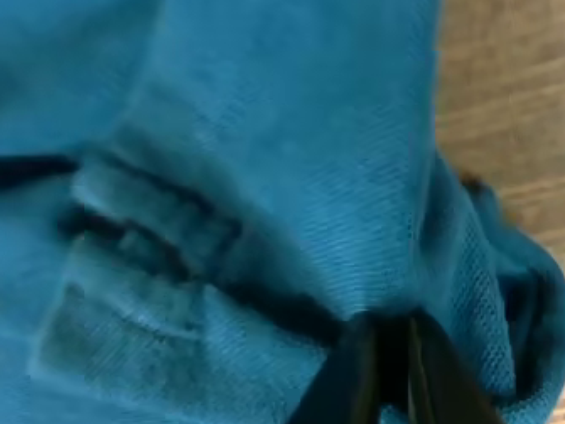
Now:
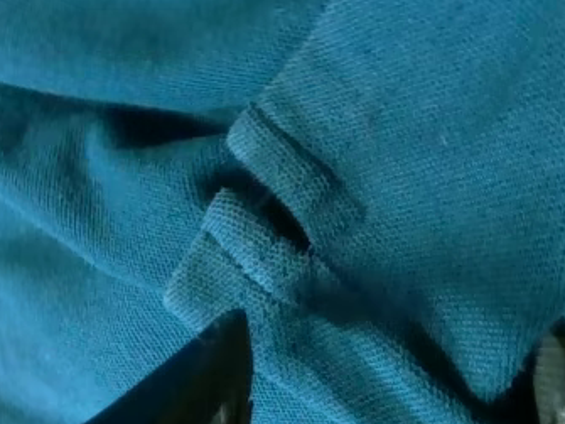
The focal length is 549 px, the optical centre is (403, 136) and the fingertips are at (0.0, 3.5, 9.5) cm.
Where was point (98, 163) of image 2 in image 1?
out of view
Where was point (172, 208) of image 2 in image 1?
[39, 254]
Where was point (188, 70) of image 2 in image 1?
[31, 112]
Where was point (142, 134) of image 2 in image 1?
out of view
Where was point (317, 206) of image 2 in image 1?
[190, 232]
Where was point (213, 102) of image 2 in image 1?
[64, 139]
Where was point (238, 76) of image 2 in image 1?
[84, 111]
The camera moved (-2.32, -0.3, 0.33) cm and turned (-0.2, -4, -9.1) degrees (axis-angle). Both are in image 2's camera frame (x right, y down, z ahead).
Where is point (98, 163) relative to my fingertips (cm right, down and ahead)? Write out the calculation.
Same point in image 1: out of view, so can't triangulate
Depth by eye ≈ 13.6 cm
Right of the camera = (x - centre x) × depth / focal length = (98 - 403) × 13.6 / 549 = -7.6 cm
Down from the camera = (y - centre y) × depth / focal length = (163 - 136) × 13.6 / 549 = 0.7 cm
Offset = (right, down, depth) - fingertips = (-7.6, 0.7, 13.6) - (0.0, 3.5, 9.5) = (-7.6, -2.8, 4.1) cm
Between the fingers? no
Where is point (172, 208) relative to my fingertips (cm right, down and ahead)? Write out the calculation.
Same point in image 1: (39, 254)
Lens distortion: small
Corrected for the turn = (39, 254) rotated by (0.2, 4, 9.1) degrees = (79, 193)
Disparity in x = 79 - 172 = -93 px
Pixels from centre = 79 - 403 = -324 px
Depth = (focal length × move right - pixels from centre × move ahead) / disparity = (549 × (-2.32) - (-324) × 0.33) / (-93) = (-1273.68 - (-106.92)) / (-93) = -1166.76 / (-93) = 12.5 cm
Right of the camera = (x - centre x) × depth / focal length = (172 - 403) × 12.5 / 549 = -5.3 cm
Down from the camera = (y - centre y) × depth / focal length = (208 - 136) × 12.5 / 549 = 1.6 cm
Offset = (right, down, depth) - fingertips = (-5.3, 1.6, 12.5) - (0.0, 3.5, 9.5) = (-5.3, -1.9, 3.0) cm
Between the fingers? no
